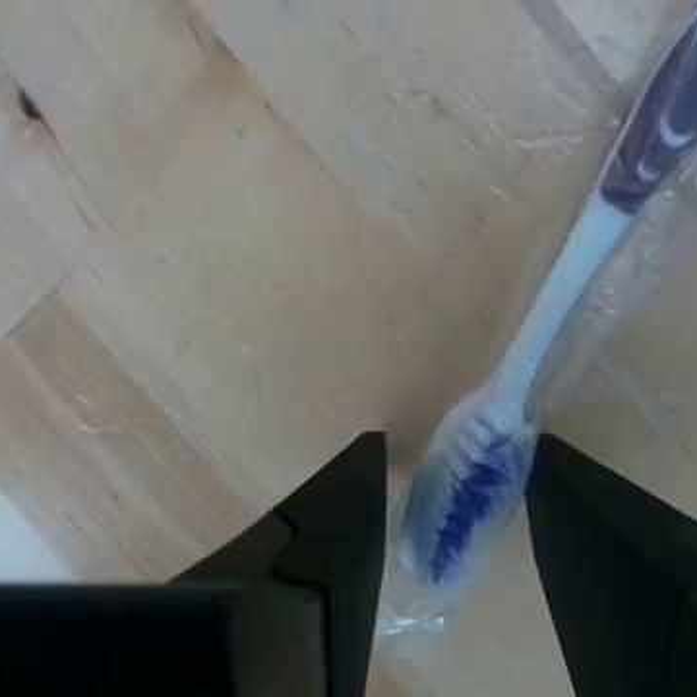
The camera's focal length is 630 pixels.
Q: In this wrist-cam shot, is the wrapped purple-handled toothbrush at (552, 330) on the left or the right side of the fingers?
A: right
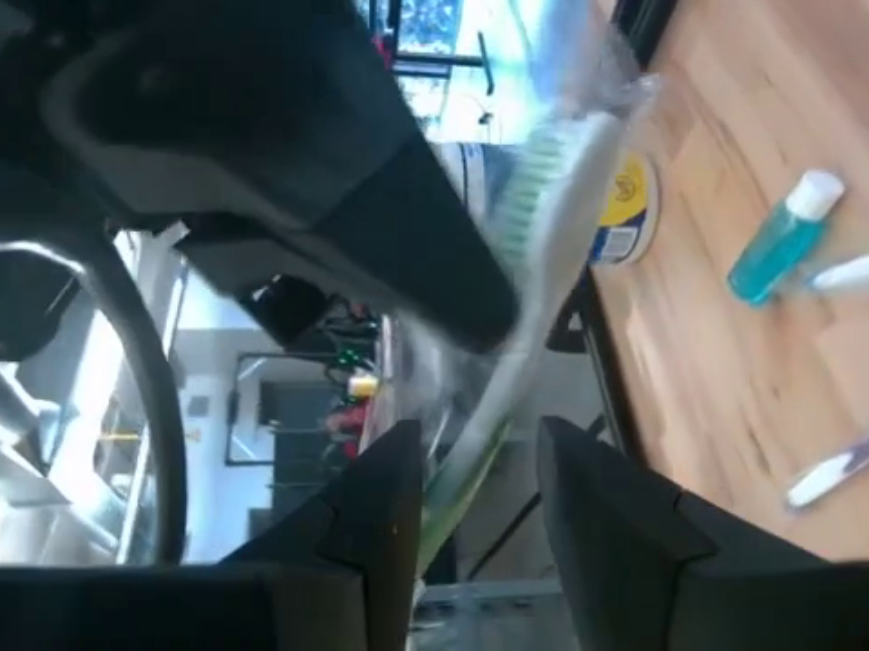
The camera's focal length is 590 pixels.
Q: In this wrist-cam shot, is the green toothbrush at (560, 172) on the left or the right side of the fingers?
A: right
